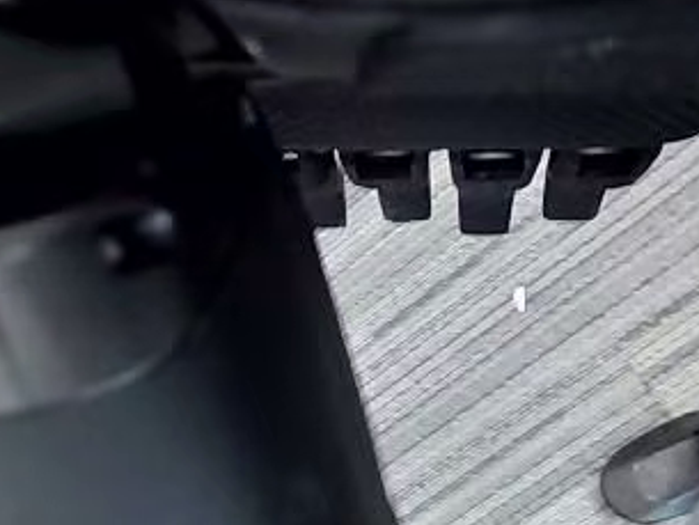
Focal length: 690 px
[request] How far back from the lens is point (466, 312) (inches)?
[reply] Roughly 24.3 inches from the viewpoint.
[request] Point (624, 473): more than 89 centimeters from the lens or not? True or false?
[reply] false
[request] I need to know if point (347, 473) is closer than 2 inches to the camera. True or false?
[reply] false
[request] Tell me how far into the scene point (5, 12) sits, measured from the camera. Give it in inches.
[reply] 2.1 inches or so.
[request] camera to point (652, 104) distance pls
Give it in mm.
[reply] 65 millimeters or so.
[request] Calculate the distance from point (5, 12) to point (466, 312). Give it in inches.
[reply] It's about 22.9 inches.
